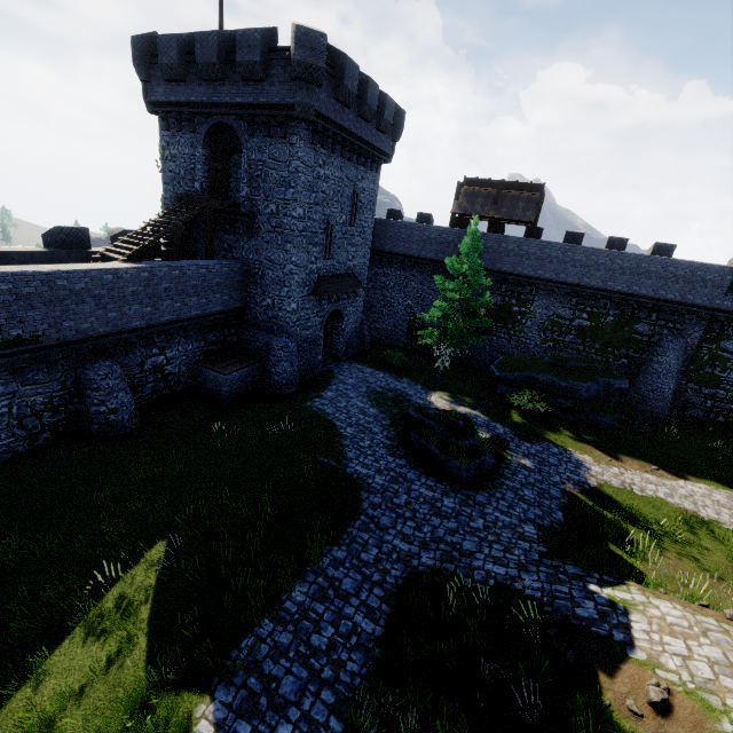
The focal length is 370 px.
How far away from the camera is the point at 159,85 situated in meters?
19.4

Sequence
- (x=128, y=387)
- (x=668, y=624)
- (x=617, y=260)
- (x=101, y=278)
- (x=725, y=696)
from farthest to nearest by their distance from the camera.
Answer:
1. (x=617, y=260)
2. (x=128, y=387)
3. (x=101, y=278)
4. (x=668, y=624)
5. (x=725, y=696)

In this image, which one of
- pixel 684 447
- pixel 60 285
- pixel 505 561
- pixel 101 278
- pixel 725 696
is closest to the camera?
pixel 725 696

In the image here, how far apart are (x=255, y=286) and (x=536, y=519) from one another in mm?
17877

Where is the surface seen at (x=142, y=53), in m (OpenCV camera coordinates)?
(-11.66, -16.31, 19.08)

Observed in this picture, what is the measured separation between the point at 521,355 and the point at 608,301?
691 centimetres

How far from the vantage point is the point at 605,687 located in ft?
23.9

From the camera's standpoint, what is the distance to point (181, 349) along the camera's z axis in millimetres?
18859

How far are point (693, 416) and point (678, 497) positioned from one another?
1296cm

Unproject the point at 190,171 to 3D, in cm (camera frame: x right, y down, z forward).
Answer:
(-994, -1104, 2072)

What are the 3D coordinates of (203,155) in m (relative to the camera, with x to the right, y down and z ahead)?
(-8.95, -11.59, 20.09)

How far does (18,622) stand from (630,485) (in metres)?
22.3

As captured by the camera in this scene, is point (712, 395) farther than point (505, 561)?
Yes

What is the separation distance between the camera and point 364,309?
112ft

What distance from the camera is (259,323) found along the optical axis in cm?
2167

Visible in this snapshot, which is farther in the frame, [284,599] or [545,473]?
[545,473]

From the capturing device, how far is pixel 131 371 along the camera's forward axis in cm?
1667

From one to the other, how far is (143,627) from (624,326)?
30571 mm

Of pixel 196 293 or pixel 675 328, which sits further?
pixel 675 328

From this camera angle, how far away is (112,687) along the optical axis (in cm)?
769

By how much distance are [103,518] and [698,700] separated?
15381 mm

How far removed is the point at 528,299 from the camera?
28078mm

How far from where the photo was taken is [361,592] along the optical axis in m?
10.1
